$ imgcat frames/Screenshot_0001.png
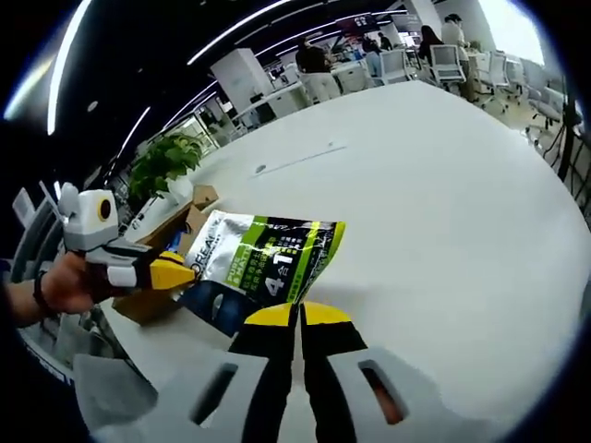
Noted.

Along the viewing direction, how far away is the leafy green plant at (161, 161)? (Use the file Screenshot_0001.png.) 590mm
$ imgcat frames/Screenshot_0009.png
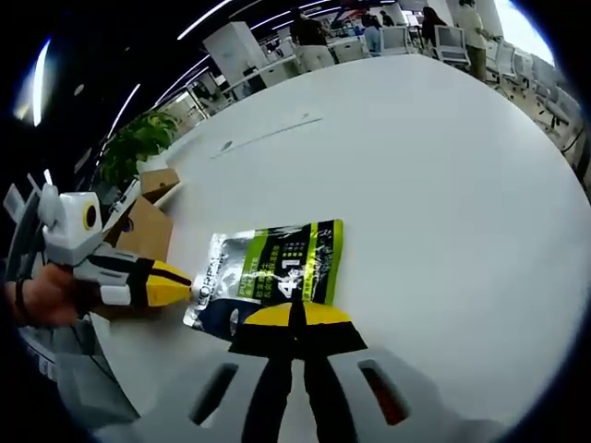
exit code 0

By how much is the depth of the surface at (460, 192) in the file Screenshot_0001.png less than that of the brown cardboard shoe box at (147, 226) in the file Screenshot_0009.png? 49mm
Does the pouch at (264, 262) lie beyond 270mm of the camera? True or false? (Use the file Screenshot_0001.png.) False
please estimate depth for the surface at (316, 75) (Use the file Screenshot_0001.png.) 2018mm
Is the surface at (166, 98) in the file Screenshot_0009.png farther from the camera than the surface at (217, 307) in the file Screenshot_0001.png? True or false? True
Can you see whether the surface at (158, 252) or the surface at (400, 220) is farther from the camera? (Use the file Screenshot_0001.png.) The surface at (400, 220)
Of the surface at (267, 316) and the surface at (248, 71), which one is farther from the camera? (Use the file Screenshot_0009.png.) The surface at (248, 71)
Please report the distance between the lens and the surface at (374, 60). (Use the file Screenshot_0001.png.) 1588mm
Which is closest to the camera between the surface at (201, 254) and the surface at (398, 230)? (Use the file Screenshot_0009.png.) The surface at (398, 230)
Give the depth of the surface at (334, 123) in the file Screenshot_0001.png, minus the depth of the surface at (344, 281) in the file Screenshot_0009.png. 414mm
